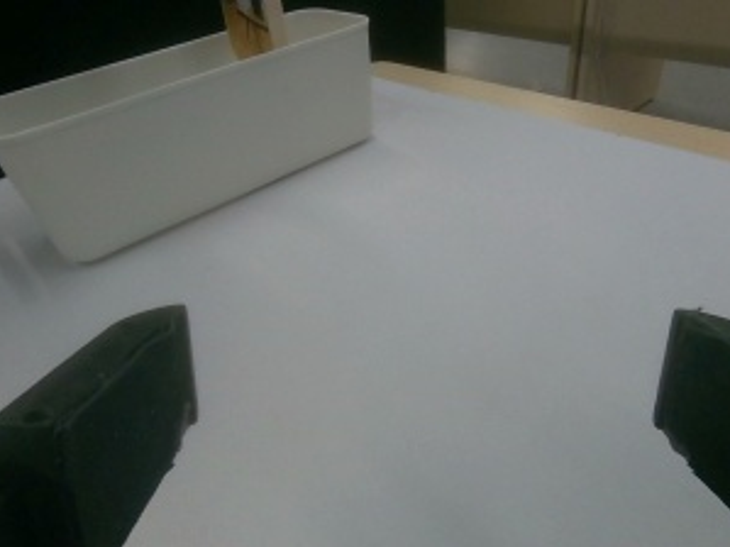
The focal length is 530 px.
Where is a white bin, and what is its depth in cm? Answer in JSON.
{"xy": [145, 140], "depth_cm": 33.9}
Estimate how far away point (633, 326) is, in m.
0.260
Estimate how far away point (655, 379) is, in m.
0.233
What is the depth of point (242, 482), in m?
0.219
